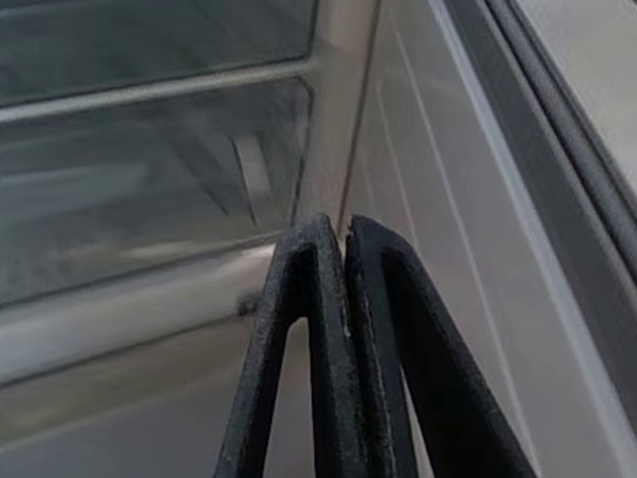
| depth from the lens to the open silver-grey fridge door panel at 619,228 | 10.0 in |
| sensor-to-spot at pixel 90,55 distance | 23.8 in |
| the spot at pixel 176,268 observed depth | 29.2 in |
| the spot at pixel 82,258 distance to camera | 27.1 in |
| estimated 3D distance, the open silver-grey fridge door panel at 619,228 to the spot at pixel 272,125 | 19.7 in |
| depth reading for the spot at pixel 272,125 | 28.8 in |
